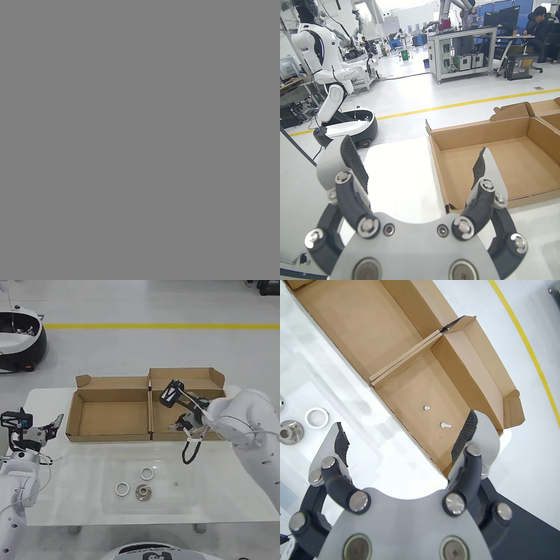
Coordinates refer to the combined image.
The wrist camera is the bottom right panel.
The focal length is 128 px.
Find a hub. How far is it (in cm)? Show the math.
Position in the image: (289, 433)
Edge pixels: (289, 420), (289, 445)
Size in the image = 445 - 420 = 25 px
Real size ≈ 5.5 cm
Distance = focal length · real size / size in the image = 128 · 5.5 / 25 = 28.2 cm
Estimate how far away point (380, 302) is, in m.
0.323
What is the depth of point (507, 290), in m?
1.264
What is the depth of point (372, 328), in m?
0.319
